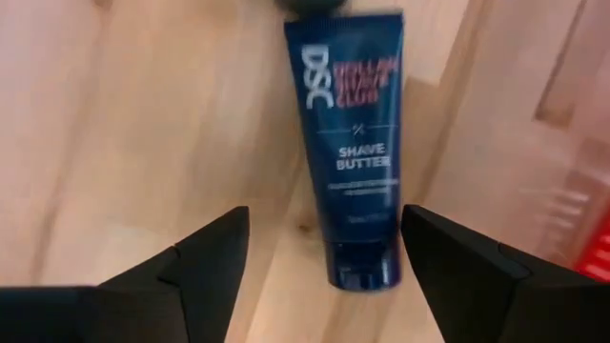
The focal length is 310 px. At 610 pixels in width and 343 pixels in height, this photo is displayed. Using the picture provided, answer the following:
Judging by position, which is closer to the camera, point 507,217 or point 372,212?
point 372,212

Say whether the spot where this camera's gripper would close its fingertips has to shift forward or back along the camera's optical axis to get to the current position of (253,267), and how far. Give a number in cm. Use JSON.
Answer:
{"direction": "forward", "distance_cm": 2.3}

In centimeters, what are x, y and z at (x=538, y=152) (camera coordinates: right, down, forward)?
(9.9, -0.8, 13.1)

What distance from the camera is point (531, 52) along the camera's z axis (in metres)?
0.124

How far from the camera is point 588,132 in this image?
131 millimetres

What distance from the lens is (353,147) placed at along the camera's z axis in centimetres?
9.5

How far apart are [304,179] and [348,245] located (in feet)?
0.117

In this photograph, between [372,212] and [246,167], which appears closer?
[372,212]

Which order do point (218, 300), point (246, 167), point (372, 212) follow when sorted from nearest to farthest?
point (218, 300)
point (372, 212)
point (246, 167)

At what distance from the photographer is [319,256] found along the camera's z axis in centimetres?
13.3

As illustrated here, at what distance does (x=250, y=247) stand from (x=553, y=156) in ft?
0.442

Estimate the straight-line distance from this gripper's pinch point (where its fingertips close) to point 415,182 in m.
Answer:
0.044

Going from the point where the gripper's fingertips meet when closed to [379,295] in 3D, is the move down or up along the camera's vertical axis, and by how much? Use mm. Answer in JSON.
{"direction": "down", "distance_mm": 36}

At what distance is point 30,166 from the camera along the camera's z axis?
0.396 ft

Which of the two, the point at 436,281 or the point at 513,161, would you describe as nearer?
the point at 436,281

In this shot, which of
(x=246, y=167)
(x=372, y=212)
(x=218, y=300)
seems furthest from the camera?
(x=246, y=167)

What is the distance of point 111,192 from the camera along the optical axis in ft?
0.408

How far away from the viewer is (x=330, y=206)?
0.101m

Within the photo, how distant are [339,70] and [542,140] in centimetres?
10.1

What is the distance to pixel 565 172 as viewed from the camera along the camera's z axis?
13.3 centimetres

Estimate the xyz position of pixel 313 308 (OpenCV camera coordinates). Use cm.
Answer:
(0.4, 6.0, 13.6)

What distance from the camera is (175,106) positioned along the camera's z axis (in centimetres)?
12.0

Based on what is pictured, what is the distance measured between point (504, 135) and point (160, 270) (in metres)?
0.136

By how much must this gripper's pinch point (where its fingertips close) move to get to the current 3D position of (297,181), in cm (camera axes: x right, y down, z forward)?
(-1.3, -1.5, 1.8)

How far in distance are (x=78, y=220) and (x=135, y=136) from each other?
0.042 meters

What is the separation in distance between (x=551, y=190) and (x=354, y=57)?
0.111 m

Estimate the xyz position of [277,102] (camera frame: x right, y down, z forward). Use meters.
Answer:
(-0.010, -0.027, 0.122)
